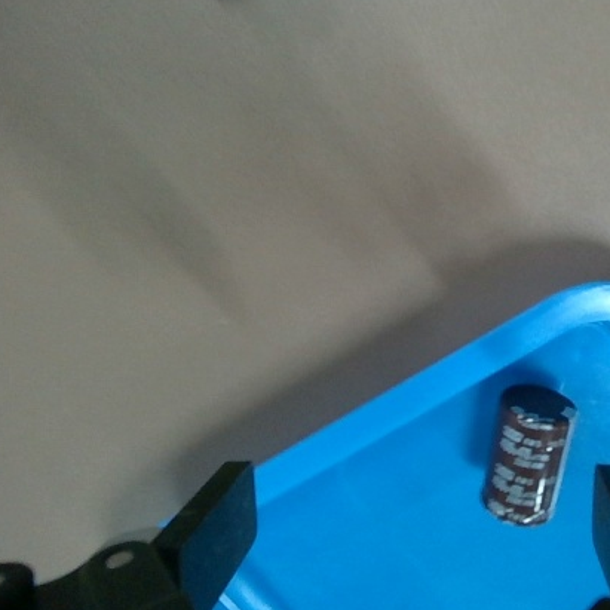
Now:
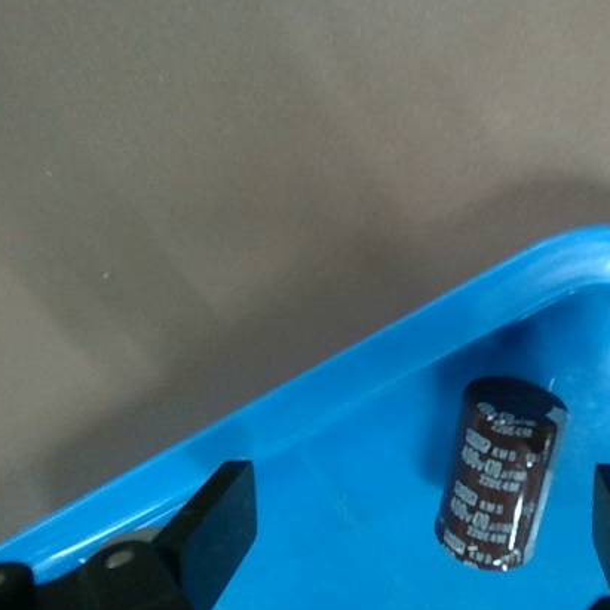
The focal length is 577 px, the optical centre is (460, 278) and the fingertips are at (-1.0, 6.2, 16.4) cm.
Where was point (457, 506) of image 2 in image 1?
[498, 482]
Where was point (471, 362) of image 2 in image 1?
[504, 375]
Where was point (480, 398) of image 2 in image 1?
[512, 403]
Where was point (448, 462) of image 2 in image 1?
[489, 448]
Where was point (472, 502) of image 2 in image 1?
[510, 478]
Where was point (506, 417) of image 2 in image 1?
[533, 416]
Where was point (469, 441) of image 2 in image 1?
[506, 434]
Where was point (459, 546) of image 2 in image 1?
[500, 510]
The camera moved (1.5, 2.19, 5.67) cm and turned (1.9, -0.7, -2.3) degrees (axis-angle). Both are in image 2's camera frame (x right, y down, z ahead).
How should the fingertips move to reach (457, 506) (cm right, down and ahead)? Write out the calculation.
Match in image 1: (498, 482)
Lens distortion: small
Without the rotation = (498, 482) rotated by (-1.9, 0.7, 2.3) degrees = (497, 505)
Disparity in x = 497 − 457 = 40 px
Pixels from centre = 497 − 460 = 37 px
Depth = (focal length × move right − pixels from centre × move ahead) / disparity = (577 × 1.5 − 37 × 5.67) / 40 = (865.5 − 209.79) / 40 = 655.71 / 40 = 16.4 cm
Right of the camera = (x − centre x) × depth / focal length = (457 − 460) × 16.4 / 577 = -0.1 cm
Down from the camera = (y − centre y) × depth / focal length = (506 − 278) × 16.4 / 577 = 6.5 cm
Offset = (right, down, depth) − fingertips = (-0.1, 6.5, 16.4) − (-1.0, 6.2, 16.4) = (0.9, 0.3, 0.0) cm
Between the fingers? yes
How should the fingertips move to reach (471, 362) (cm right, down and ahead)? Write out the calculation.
Match in image 1: (504, 375)
Lens distortion: small
Without the rotation = (504, 375) rotated by (-1.9, 0.7, 2.3) degrees = (507, 397)
Disparity in x = 507 − 471 = 36 px
Pixels from centre = 507 − 460 = 47 px
Depth = (focal length × move right − pixels from centre × move ahead) / disparity = (577 × 1.5 − 47 × 5.67) / 36 = (865.5 − 266.49) / 36 = 599.01 / 36 = 16.6 cm
Right of the camera = (x − centre x) × depth / focal length = (471 − 460) × 16.6 / 577 = 0.3 cm
Down from the camera = (y − centre y) × depth / focal length = (362 − 278) × 16.6 / 577 = 2.4 cm
Offset = (right, down, depth) − fingertips = (0.3, 2.4, 16.6) − (-1.0, 6.2, 16.4) = (1.3, -3.8, 0.2) cm
Between the fingers? no
